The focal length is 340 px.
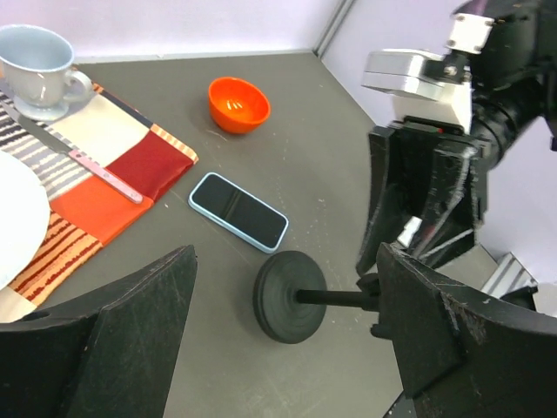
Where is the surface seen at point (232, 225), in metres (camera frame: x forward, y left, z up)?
(0.501, 0.074, -0.024)

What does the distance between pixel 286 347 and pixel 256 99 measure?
1.403 ft

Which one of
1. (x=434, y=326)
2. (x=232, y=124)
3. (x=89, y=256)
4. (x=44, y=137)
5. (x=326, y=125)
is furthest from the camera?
(x=326, y=125)

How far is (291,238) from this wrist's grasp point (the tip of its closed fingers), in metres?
0.40

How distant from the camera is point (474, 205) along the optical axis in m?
0.24

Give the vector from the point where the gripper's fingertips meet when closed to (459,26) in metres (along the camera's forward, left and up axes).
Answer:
(0.041, -0.099, 0.123)

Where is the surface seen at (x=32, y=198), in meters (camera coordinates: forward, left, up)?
(0.376, 0.280, 0.012)

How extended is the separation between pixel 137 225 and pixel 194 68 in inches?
14.90

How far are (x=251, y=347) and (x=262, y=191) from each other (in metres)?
0.25

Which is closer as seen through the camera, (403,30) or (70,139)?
(70,139)

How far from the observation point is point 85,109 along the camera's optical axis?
50.6cm

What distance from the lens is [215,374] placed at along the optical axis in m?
0.39

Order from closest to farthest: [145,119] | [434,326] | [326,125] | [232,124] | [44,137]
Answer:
[434,326], [44,137], [145,119], [232,124], [326,125]

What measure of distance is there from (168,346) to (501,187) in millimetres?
835

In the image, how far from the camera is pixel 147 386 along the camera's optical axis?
99 millimetres

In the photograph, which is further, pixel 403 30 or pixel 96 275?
pixel 403 30

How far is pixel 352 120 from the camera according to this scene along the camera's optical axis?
81.9cm

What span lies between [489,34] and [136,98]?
0.52 m

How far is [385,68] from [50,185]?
421 millimetres

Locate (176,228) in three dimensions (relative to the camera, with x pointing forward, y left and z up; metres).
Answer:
(0.473, 0.148, -0.026)

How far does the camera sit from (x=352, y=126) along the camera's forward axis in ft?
2.65

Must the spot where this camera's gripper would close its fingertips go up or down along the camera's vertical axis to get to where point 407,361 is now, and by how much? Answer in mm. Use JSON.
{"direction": "down", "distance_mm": 31}

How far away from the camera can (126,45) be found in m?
0.62

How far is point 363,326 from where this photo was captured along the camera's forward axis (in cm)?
51.3

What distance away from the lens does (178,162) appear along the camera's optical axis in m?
0.51

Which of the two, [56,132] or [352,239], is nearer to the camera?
[56,132]

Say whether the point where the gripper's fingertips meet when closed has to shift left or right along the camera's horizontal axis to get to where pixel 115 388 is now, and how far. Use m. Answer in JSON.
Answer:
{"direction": "left", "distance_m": 0.041}
